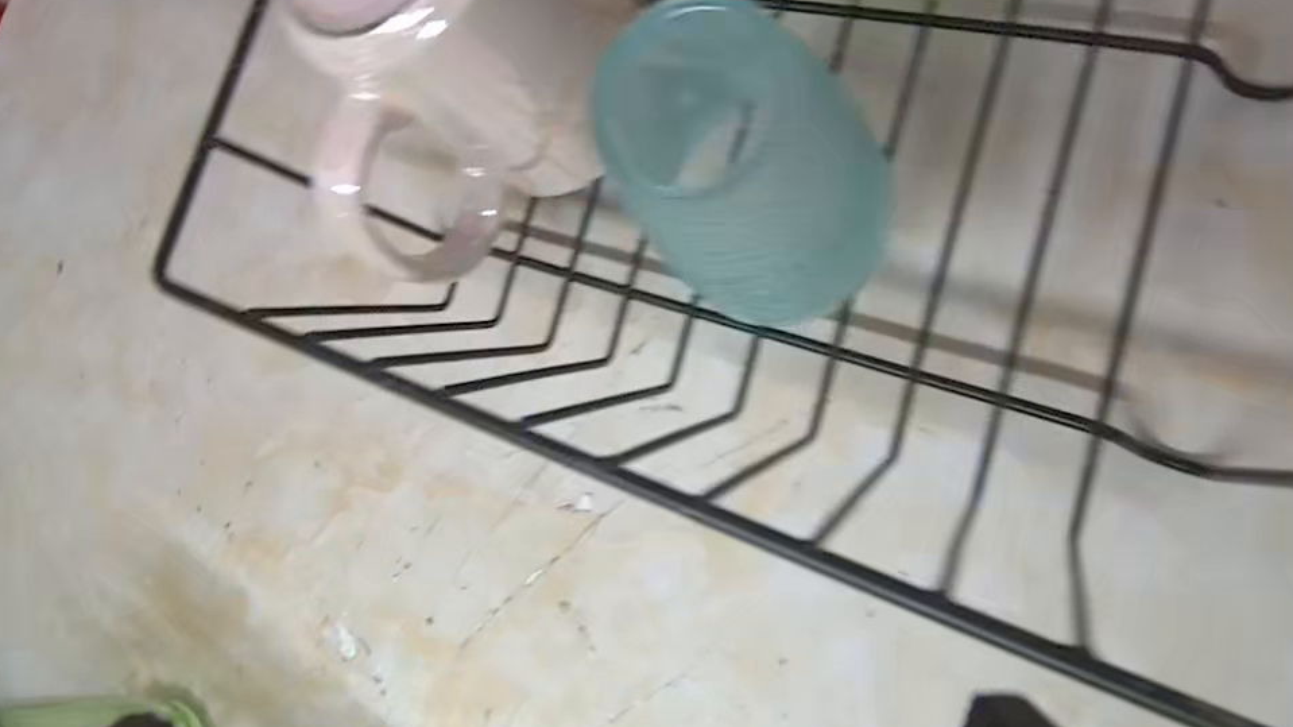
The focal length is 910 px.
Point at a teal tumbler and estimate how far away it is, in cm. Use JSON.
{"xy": [743, 159], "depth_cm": 21.6}
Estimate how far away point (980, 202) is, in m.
0.300
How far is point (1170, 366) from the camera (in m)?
0.270
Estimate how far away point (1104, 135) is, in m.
0.288
